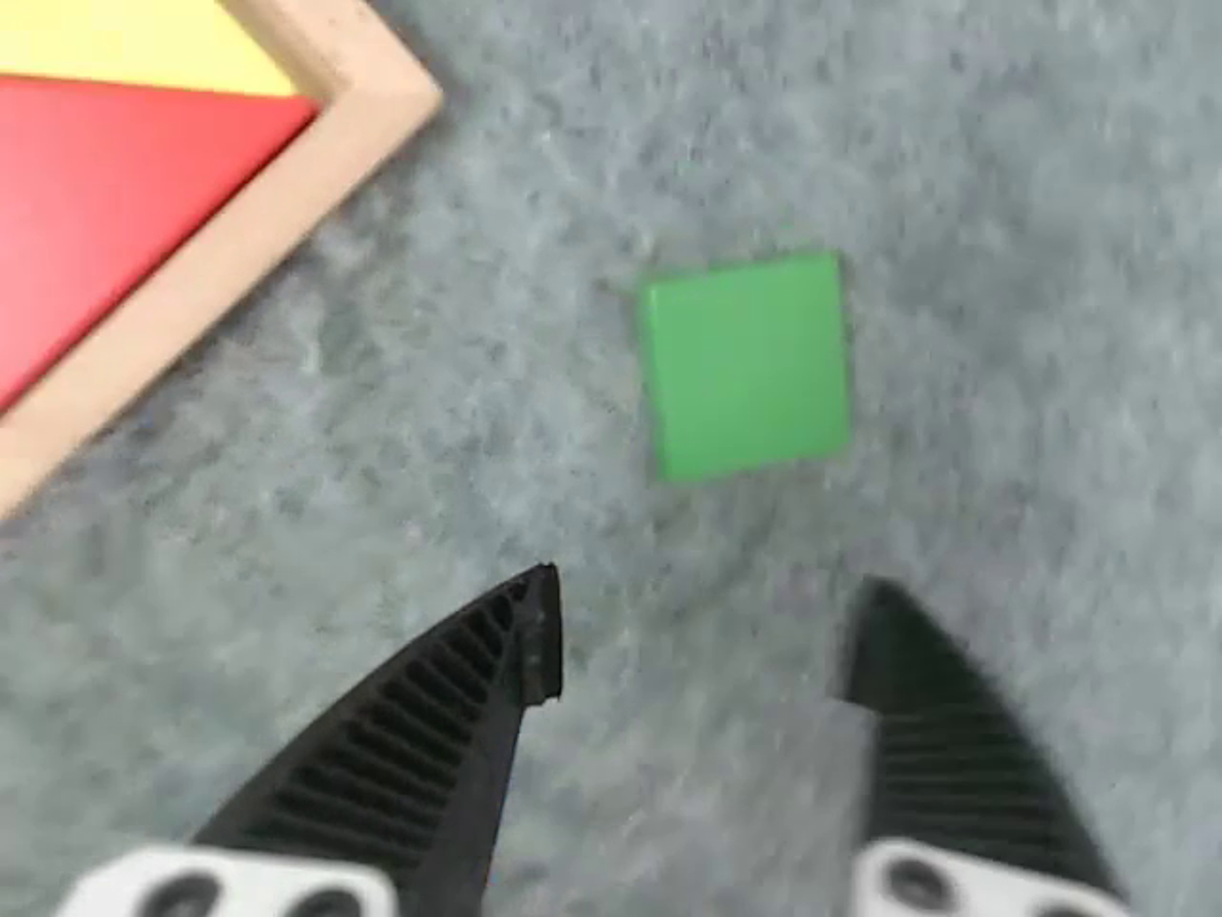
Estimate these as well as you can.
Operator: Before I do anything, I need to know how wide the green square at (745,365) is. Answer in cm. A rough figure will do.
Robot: For the green square at (745,365), the width is 4 cm.
